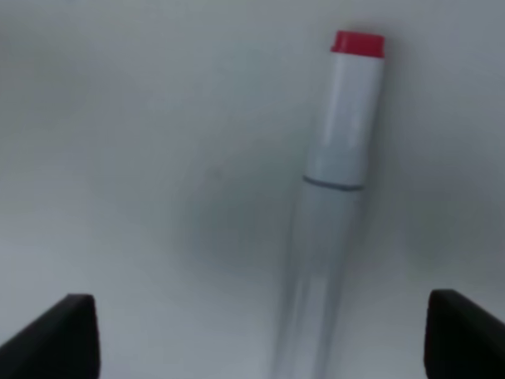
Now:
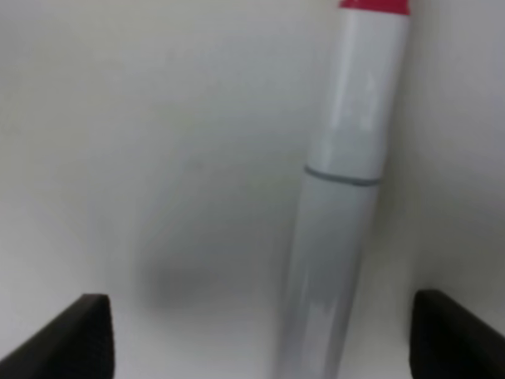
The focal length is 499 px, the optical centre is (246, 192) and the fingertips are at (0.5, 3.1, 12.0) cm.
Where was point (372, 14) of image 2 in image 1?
[355, 57]
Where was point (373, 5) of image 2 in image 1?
[356, 50]
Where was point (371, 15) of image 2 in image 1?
[354, 58]
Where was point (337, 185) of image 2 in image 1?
[328, 190]
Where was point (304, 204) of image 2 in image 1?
[301, 206]
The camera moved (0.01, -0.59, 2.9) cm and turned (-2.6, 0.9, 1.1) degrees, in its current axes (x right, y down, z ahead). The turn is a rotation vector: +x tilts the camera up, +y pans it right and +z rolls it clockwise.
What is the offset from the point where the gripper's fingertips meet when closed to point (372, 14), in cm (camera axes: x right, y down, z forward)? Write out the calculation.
Same point in image 1: (355, 57)
Lens distortion: small
Corrected for the turn = (355, 57) rotated by (2.6, -0.9, -1.1) degrees = (345, 31)
Shift in x = 345 - 372 = -27 px
Pixels from centre = 345 - 246 = 99 px
Depth = (focal length × move right - pixels from centre × move ahead) / shift = (499 × 0.01 - 99 × 2.9) / (-27) = (4.99 - 287.1) / (-27) = -282.11 / (-27) = 10.4 cm
Right of the camera = (x - centre x) × depth / focal length = (372 - 246) × 10.4 / 499 = 2.6 cm
Down from the camera = (y - centre y) × depth / focal length = (14 - 192) × 10.4 / 499 = -3.7 cm
From the fingertips = (right, down, depth) - fingertips = (2.6, -3.7, 10.4) - (0.5, 3.1, 12.0) = (2.1, -6.8, -1.6) cm
Between the fingers? no
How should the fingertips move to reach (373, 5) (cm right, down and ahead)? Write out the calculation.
Same point in image 1: (356, 50)
Lens distortion: small
Corrected for the turn = (356, 50) rotated by (2.6, -0.9, -1.1) degrees = (346, 24)
Shift in x = 346 - 373 = -27 px
Pixels from centre = 346 - 246 = 100 px
Depth = (focal length × move right - pixels from centre × move ahead) / shift = (499 × 0.01 - 100 × 2.9) / (-27) = (4.99 - 290) / (-27) = -285.01 / (-27) = 10.6 cm
Right of the camera = (x - centre x) × depth / focal length = (373 - 246) × 10.6 / 499 = 2.7 cm
Down from the camera = (y - centre y) × depth / focal length = (5 - 192) × 10.6 / 499 = -4.0 cm
From the fingertips = (right, down, depth) - fingertips = (2.7, -4.0, 10.6) - (0.5, 3.1, 12.0) = (2.2, -7.1, -1.4) cm
Between the fingers? no
